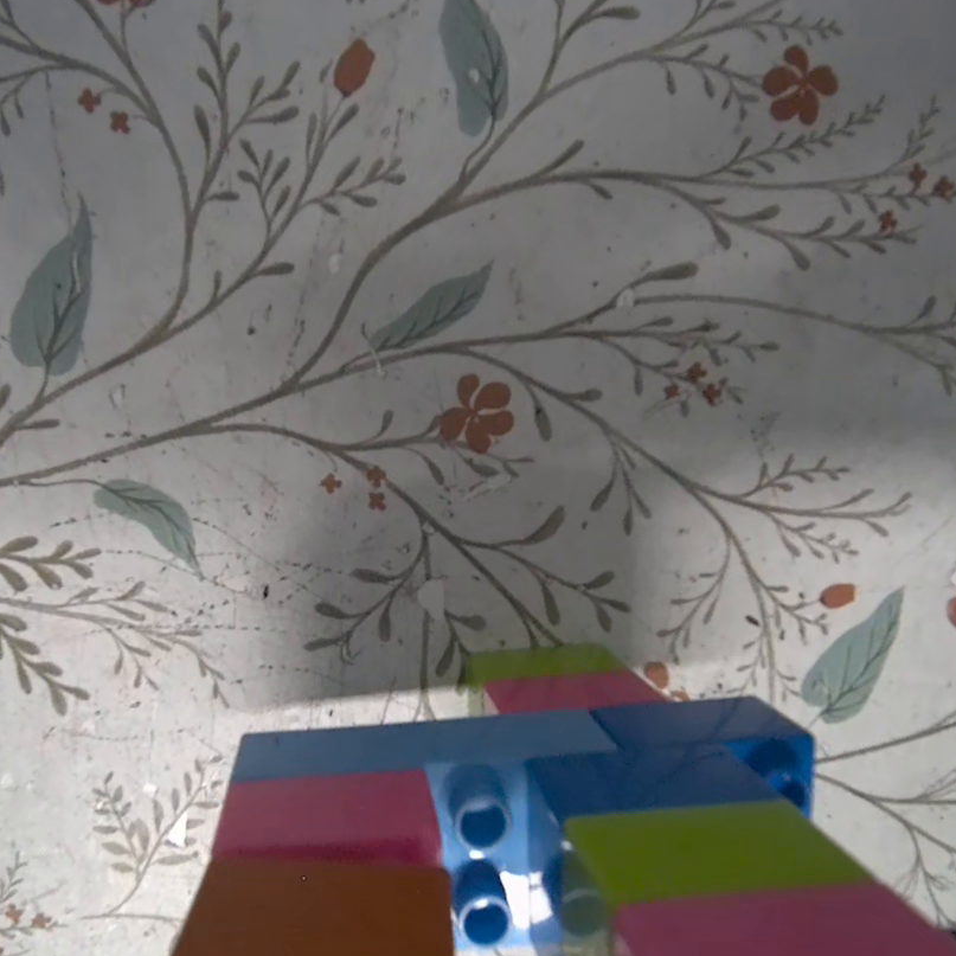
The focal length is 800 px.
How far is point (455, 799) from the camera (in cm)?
12.7
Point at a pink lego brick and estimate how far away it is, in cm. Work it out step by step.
Position in the image: (348, 815)
Endpoints: (222, 807), (438, 818)
Apparent size = √((438 - 222)² + (818 - 807)²) = 216 px
True size ≈ 3.2 cm
Distance from the camera = focal length · true size / apparent size = 800 · 3.2 / 216 = 11.9 cm
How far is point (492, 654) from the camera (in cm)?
18.2
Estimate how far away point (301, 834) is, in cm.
11.1
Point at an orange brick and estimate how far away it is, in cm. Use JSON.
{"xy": [316, 949], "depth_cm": 8.8}
